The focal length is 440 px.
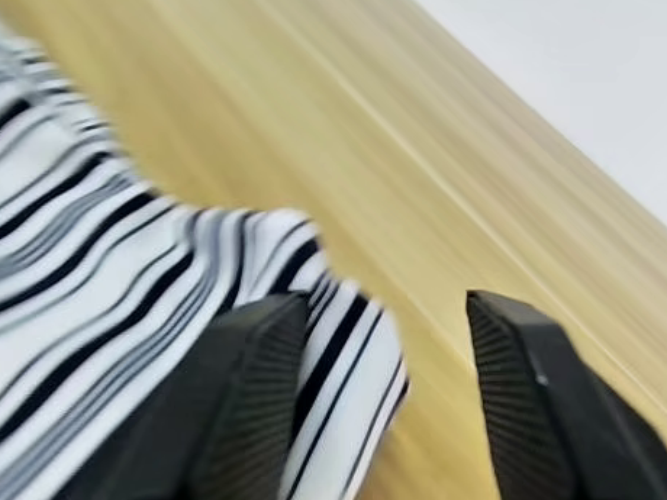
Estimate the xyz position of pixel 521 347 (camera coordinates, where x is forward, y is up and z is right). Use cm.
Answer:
(6.8, -1.5, 2.9)

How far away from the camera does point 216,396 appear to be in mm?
61

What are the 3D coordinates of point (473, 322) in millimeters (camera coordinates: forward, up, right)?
(88, -15, 28)

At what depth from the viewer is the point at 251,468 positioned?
0.222 ft

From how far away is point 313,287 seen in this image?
11.3 cm

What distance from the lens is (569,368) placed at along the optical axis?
63 millimetres

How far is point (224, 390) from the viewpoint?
2.41 inches

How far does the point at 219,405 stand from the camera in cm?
6.0

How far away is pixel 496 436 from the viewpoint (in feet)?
0.250

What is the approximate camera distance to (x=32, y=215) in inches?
5.12

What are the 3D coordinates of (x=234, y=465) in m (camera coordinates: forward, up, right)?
(0.062, -0.031, -0.014)

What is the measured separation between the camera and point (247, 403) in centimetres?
6.4
